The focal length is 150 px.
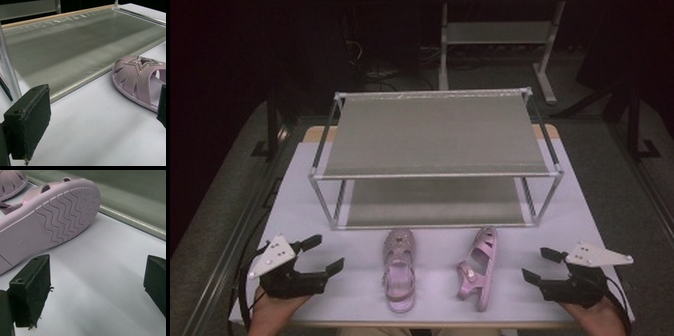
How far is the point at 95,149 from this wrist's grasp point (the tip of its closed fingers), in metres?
0.078

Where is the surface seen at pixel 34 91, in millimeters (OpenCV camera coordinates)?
(-28, 5, 89)

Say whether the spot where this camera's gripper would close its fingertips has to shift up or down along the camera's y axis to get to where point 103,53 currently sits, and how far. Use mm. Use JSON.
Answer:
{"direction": "up", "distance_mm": 67}

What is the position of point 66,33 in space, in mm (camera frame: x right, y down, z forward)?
(-40, -124, 377)

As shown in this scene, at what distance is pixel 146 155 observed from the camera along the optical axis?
151 mm

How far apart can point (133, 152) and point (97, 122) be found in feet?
0.168

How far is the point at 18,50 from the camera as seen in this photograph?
1.010 feet

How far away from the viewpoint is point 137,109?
0.652 feet

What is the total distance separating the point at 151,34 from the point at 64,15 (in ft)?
0.912

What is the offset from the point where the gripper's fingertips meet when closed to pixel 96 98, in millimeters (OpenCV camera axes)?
(3, 16, 101)

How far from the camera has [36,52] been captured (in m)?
0.303

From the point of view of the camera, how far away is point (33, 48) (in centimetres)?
31.6

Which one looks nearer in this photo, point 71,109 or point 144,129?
point 144,129

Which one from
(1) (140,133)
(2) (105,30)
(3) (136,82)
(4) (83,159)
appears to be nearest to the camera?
(4) (83,159)

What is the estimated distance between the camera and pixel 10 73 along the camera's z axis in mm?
143

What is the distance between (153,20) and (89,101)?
41.0cm

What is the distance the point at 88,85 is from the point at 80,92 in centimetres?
2.0

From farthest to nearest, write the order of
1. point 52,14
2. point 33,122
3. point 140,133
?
point 52,14, point 140,133, point 33,122

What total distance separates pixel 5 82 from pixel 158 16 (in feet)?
1.747

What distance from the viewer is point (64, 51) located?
12.15 inches

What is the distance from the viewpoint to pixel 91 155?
0.499 ft

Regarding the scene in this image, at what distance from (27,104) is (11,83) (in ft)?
0.292

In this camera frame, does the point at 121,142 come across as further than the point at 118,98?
No

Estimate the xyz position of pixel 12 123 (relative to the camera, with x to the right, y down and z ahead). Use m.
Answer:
(-0.030, 0.017, 0.066)

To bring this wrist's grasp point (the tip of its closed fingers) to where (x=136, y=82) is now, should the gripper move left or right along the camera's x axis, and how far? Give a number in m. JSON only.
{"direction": "right", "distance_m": 0.055}

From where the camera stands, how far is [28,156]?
0.230 ft
